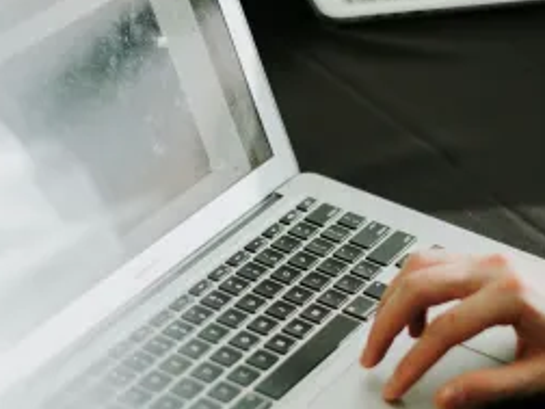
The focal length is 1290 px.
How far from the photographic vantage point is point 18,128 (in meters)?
0.76

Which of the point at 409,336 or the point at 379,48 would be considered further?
the point at 379,48

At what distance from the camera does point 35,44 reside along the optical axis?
76cm

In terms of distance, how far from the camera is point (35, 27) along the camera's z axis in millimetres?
762

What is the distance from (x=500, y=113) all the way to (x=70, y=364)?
395mm

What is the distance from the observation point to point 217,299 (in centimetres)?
78

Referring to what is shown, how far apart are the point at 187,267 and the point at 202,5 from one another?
169 mm

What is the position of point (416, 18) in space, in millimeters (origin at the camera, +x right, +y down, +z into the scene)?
(118, -153, 1059)

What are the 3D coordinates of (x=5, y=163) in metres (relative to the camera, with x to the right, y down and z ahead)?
(-0.15, -0.02, 0.76)

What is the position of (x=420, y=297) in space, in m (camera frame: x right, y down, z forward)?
(0.08, 0.05, 0.71)

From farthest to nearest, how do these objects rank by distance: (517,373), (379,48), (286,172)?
(379,48), (286,172), (517,373)

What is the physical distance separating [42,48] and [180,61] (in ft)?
0.32

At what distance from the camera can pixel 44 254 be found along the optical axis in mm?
755

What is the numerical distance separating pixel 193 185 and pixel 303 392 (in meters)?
0.17

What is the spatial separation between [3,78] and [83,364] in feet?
0.55

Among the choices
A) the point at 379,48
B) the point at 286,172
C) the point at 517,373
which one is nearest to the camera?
the point at 517,373

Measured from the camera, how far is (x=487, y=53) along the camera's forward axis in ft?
3.35

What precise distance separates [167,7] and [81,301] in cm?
20

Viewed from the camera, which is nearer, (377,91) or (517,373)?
(517,373)

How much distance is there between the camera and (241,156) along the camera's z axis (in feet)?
2.78

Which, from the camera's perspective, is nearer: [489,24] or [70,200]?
[70,200]

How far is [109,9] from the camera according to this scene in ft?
2.60

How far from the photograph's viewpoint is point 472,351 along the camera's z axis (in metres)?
0.73
